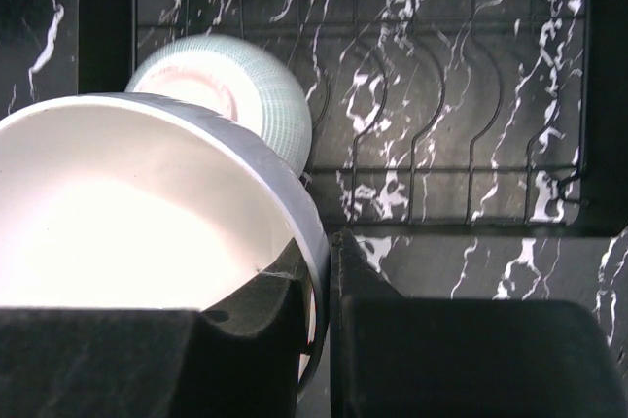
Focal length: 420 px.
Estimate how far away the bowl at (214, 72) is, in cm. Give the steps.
Actual span ≈ 9.2 cm
Edge pixels: (156, 51), (312, 127)
Span in the image = √((312 - 156)² + (127 - 51)²) = 174 px
Distance from the camera = focal length × actual span / span in the image = 420 × 9.2 / 174 = 22.2 cm
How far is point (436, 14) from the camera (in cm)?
27.6
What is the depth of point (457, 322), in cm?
3.3
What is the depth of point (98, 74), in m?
0.231
